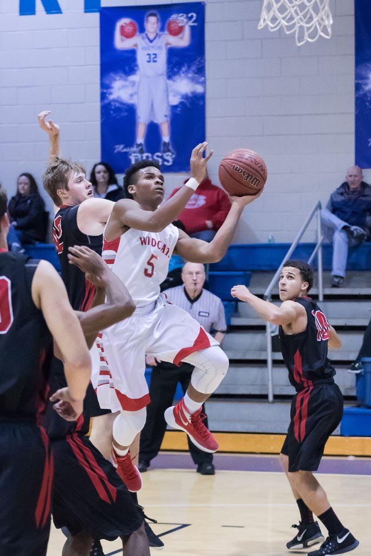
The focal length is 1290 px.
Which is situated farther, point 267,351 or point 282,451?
point 267,351

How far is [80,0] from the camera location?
59.0 feet

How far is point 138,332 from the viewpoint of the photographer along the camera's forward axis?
7.02m

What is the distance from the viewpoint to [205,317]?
13.0 m

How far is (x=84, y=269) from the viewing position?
187 inches

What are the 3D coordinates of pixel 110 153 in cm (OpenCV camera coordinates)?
(-102, -169, 1770)

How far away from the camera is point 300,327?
7.99 m

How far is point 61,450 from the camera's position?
521cm

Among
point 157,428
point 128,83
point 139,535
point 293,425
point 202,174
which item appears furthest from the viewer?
point 128,83

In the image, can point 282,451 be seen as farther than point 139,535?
Yes

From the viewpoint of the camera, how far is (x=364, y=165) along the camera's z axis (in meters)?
16.6

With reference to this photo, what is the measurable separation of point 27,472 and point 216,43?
45.0 ft

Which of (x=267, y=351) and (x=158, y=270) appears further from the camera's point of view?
(x=267, y=351)

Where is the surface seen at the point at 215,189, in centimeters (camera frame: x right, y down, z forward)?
(38, -114, 1663)

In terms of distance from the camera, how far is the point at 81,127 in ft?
58.9

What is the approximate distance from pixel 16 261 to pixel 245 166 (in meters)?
3.28

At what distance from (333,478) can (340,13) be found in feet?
24.7

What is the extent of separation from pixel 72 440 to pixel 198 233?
1068 cm

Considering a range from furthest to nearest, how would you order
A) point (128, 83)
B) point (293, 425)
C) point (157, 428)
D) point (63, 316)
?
point (128, 83), point (157, 428), point (293, 425), point (63, 316)

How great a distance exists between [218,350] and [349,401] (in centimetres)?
684

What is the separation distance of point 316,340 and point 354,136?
29.8 feet

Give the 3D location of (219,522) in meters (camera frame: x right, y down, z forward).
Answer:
(0.23, 1.68, 8.91)

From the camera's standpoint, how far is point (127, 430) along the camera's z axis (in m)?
6.96
